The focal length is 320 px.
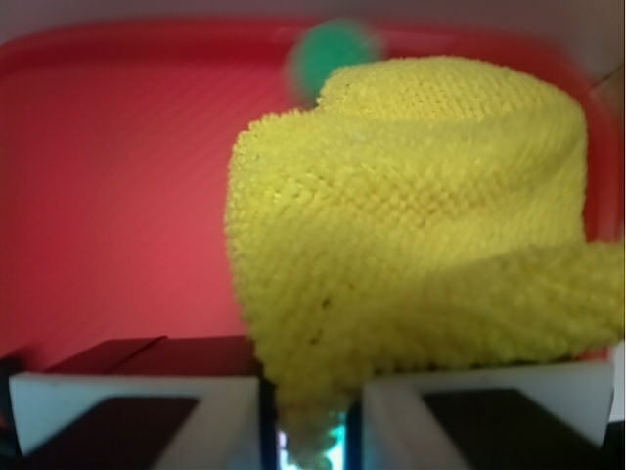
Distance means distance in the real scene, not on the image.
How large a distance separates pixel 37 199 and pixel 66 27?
10.0cm

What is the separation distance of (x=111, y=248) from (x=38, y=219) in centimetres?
5.4

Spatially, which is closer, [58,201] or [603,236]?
[603,236]

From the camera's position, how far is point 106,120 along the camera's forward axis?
0.580 feet

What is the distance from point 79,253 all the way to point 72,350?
0.06m

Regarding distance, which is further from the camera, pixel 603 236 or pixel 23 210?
pixel 23 210

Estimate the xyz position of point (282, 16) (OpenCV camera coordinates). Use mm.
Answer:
(-7, -107, 149)

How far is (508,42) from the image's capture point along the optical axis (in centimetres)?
13.7

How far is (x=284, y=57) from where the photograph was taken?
0.523 ft

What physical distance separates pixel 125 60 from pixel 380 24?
0.14 metres

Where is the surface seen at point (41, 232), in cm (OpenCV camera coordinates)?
(-15.1, -0.4, 18.1)

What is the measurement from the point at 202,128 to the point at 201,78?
28 mm

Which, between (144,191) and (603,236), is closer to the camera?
(603,236)

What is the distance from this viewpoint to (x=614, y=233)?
126 millimetres

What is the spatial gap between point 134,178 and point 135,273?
0.170 ft

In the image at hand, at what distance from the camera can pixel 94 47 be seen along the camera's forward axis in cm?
16.9

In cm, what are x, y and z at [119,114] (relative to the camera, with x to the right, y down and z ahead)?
(-10.0, -7.1, 17.6)

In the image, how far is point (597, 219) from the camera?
5.04 inches

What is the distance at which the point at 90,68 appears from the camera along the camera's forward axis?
0.18 meters

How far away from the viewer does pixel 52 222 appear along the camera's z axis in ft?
0.59

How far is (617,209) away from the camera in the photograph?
0.13m
